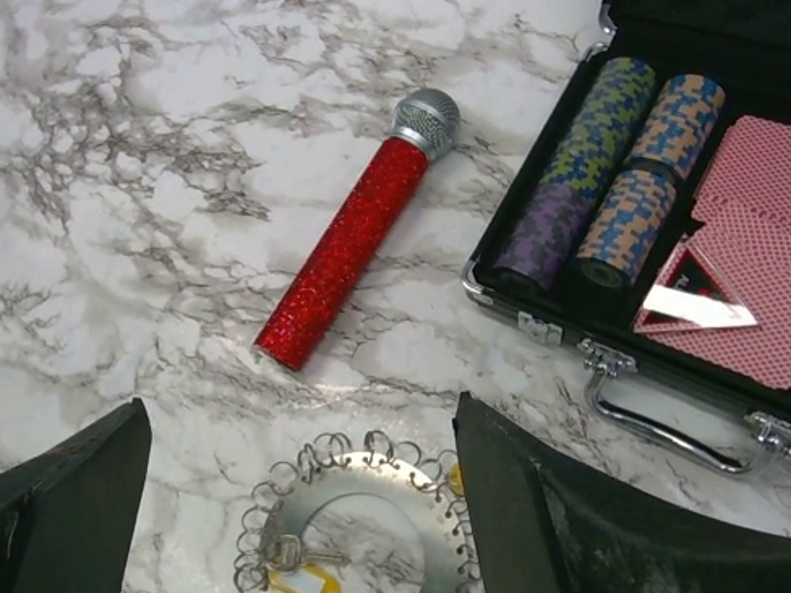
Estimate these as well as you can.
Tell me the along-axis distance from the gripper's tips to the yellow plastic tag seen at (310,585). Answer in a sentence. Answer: The remaining forward travel before the fingers are even with the yellow plastic tag seen at (310,585) is 2.3 inches.
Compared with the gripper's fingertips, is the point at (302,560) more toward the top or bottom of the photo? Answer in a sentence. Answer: The point at (302,560) is closer to the bottom edge than the gripper's fingertips.
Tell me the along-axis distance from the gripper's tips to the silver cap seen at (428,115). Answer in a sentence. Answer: The remaining forward travel before the fingers are even with the silver cap seen at (428,115) is 12.9 inches.
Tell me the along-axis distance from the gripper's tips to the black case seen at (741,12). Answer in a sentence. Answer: The remaining forward travel before the fingers are even with the black case seen at (741,12) is 13.0 inches.
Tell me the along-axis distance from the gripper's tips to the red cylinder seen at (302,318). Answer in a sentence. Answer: The remaining forward travel before the fingers are even with the red cylinder seen at (302,318) is 8.3 inches.
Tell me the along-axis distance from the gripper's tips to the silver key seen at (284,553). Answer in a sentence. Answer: The remaining forward travel before the fingers are even with the silver key seen at (284,553) is 3.2 inches.
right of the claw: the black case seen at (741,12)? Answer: Yes.
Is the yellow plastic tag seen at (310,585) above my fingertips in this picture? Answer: No.
